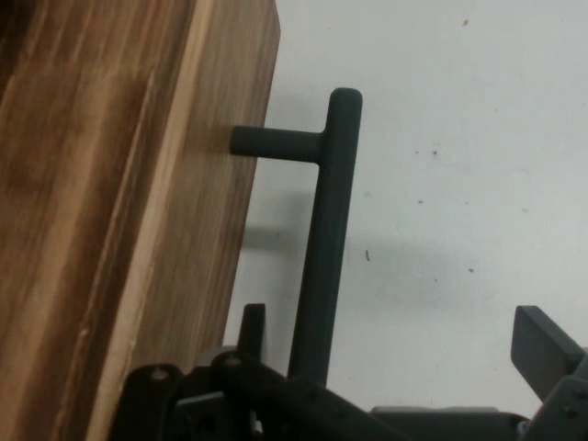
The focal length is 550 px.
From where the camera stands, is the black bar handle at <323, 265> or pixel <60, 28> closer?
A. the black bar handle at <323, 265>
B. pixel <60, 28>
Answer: B
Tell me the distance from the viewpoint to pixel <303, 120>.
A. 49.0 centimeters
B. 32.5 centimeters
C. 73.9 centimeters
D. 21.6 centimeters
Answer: B
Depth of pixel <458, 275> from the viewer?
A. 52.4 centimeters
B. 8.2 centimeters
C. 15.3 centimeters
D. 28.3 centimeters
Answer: D
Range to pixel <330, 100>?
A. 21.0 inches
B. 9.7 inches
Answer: B
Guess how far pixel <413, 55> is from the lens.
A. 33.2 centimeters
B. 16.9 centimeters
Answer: A
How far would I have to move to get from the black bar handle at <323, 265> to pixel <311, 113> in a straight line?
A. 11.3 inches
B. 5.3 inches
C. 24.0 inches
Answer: B
